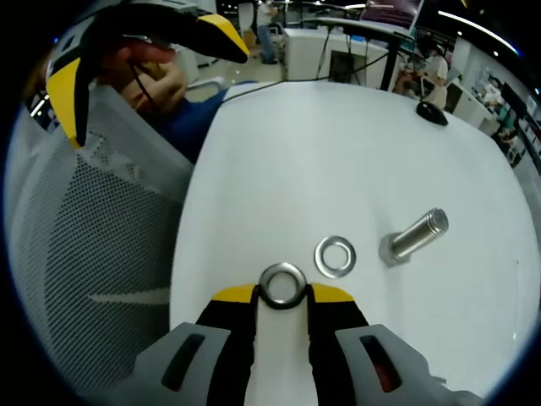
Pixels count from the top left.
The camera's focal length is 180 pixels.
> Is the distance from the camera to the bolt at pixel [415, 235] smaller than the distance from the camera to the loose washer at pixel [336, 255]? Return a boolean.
True
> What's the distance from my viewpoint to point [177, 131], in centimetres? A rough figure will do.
50
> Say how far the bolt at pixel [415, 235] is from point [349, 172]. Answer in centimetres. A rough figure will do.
11
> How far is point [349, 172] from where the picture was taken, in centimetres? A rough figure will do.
18
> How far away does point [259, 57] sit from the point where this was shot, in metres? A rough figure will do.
3.15
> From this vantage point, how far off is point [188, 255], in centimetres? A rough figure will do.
14
